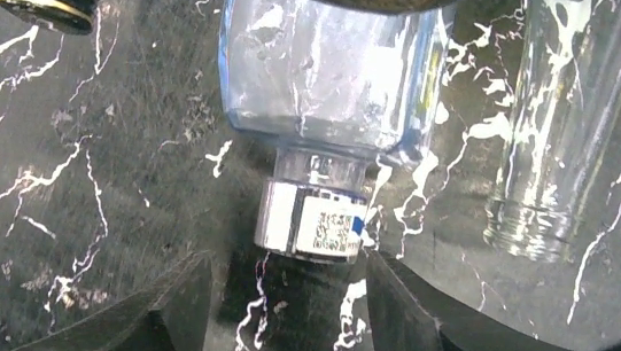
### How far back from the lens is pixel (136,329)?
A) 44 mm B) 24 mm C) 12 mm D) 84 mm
D) 84 mm

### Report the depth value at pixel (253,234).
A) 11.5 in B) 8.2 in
B) 8.2 in

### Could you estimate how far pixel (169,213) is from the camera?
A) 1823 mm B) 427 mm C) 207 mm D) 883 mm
C) 207 mm

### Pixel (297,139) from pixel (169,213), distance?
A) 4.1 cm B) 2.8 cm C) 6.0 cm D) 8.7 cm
D) 8.7 cm

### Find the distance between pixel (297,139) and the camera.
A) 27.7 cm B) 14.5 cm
B) 14.5 cm

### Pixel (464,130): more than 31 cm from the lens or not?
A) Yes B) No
B) No

